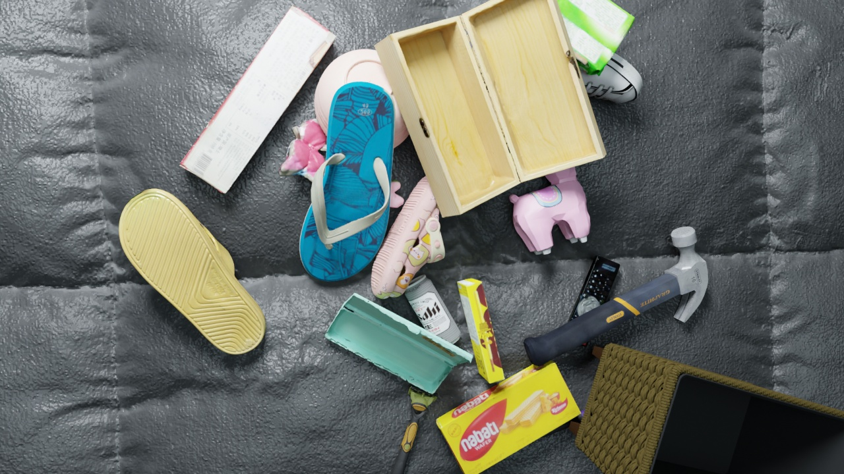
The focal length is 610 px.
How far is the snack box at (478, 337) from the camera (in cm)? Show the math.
Opposite edges: (468, 278), (493, 383)
True size across the view ≈ 16.1 cm
Apparent size = √((493 - 468)² + (383 - 278)²) = 108 px
Depth = focal length · true size / apparent size = 610 · 16.1 / 108 = 90.9 cm
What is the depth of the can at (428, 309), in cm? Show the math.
Opposite edges: (415, 277), (454, 344)
True size across the view ≈ 11.3 cm
Apparent size = √((454 - 415)² + (344 - 277)²) = 78 px
Depth = focal length · true size / apparent size = 610 · 11.3 / 78 = 88.4 cm
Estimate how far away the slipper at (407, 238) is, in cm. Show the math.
Opposite edges: (432, 192), (375, 296)
True size across the view ≈ 17.1 cm
Apparent size = √((432 - 375)² + (296 - 192)²) = 119 px
Depth = focal length · true size / apparent size = 610 · 17.1 / 119 = 87.7 cm
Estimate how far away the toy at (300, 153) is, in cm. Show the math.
Opposite edges: (314, 119), (296, 174)
True size across the view ≈ 8.3 cm
Apparent size = √((314 - 296)² + (174 - 119)²) = 58 px
Depth = focal length · true size / apparent size = 610 · 8.3 / 58 = 87.3 cm
